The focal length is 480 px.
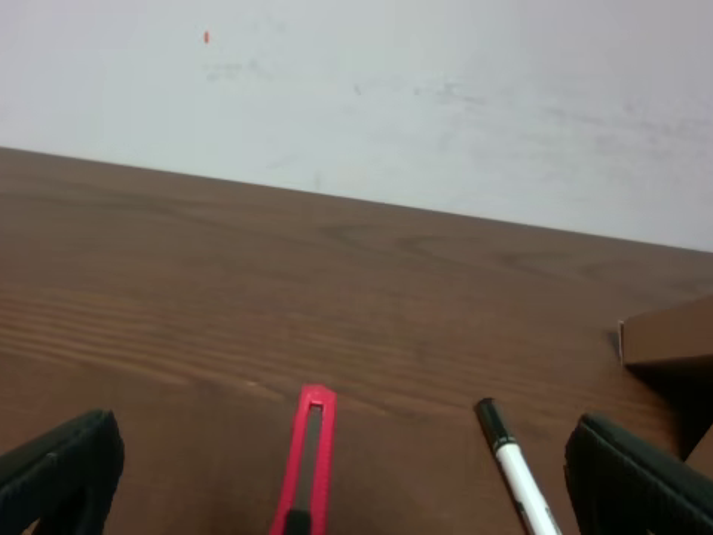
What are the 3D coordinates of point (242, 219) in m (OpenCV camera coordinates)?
(-0.129, -0.054, 0.541)

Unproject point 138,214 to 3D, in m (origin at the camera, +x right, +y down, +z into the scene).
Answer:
(-0.238, -0.058, 0.519)

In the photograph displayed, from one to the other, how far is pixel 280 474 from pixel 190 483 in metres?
0.049

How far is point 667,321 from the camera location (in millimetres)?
362

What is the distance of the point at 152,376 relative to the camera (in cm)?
32.2

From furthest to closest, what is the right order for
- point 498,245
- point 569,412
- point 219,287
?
point 498,245 > point 219,287 > point 569,412

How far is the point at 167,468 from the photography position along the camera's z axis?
265 millimetres

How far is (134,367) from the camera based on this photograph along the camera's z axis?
32.6cm

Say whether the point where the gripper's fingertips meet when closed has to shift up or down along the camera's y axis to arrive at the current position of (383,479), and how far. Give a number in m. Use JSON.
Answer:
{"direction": "down", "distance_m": 0.090}

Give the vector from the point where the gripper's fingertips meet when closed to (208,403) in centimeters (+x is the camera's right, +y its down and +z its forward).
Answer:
(-9.2, 5.5, 21.5)

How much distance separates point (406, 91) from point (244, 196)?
0.230 meters

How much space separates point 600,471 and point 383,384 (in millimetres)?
267

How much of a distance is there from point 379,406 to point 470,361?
0.306 ft

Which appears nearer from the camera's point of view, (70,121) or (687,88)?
(687,88)

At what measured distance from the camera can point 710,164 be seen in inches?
22.89

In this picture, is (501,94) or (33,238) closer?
(33,238)

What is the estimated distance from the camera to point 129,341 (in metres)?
0.349

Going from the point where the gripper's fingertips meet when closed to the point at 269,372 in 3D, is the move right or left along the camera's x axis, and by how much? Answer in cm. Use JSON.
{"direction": "left", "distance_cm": 5.8}

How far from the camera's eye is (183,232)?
0.496 m

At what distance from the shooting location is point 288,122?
0.587 meters

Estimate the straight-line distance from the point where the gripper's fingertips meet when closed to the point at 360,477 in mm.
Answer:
204

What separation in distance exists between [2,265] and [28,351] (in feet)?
0.421

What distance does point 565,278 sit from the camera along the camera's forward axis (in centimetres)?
52.0

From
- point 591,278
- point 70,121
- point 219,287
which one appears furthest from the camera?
point 70,121

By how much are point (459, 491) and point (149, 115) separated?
54.9 centimetres

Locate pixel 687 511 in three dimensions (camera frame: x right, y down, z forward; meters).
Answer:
(0.045, 0.033, 0.067)

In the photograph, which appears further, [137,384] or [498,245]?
[498,245]
